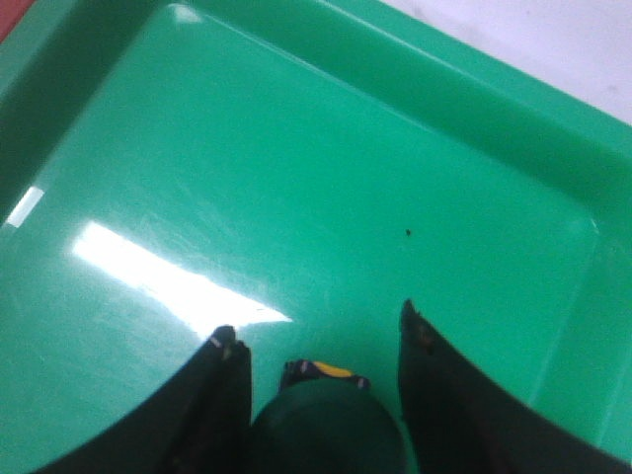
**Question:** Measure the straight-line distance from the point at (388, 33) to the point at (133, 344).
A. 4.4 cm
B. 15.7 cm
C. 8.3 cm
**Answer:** B. 15.7 cm

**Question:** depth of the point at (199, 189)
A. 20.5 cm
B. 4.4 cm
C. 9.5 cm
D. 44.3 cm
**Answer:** A. 20.5 cm

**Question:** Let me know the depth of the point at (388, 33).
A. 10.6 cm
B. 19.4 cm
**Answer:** B. 19.4 cm

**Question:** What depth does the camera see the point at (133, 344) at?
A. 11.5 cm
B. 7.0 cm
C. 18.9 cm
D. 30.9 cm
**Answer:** C. 18.9 cm

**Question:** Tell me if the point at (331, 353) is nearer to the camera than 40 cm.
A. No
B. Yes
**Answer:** B. Yes

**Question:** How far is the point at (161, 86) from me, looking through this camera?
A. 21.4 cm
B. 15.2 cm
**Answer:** A. 21.4 cm

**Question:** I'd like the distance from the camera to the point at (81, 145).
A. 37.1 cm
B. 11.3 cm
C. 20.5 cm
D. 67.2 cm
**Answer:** C. 20.5 cm

